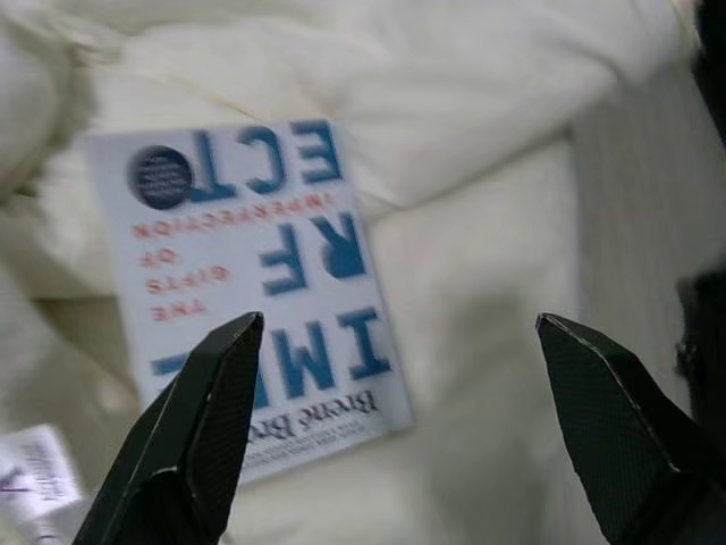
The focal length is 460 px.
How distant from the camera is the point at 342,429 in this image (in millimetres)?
247

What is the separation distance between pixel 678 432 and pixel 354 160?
0.254m

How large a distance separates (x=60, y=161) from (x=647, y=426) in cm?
33.5

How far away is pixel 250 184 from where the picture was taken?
0.268m

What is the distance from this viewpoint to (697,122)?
33.69 inches

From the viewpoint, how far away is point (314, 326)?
25.6cm

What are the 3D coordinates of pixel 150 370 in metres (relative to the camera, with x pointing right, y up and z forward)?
(-0.111, -0.054, 0.238)

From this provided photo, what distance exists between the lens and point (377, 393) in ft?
0.831

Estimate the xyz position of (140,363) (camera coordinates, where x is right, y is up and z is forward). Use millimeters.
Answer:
(-116, -50, 239)

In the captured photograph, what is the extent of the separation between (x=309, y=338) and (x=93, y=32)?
0.935ft

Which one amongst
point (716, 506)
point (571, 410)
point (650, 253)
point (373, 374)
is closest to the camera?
point (716, 506)

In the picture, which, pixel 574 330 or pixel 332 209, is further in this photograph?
pixel 332 209

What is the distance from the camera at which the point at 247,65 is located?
11.97 inches

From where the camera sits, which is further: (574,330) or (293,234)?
(293,234)

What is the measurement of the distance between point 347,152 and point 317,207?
0.156 feet

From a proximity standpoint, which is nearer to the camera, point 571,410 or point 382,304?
point 571,410

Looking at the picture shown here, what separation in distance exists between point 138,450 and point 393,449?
20.2cm

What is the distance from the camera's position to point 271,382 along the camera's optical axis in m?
0.246

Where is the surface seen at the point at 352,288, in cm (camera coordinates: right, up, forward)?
(-0.6, -1.2, 26.8)

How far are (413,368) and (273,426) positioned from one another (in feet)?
0.270

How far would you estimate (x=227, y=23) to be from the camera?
1.059ft

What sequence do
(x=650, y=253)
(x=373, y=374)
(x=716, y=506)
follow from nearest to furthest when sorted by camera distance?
1. (x=716, y=506)
2. (x=373, y=374)
3. (x=650, y=253)

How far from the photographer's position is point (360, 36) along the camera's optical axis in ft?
0.962
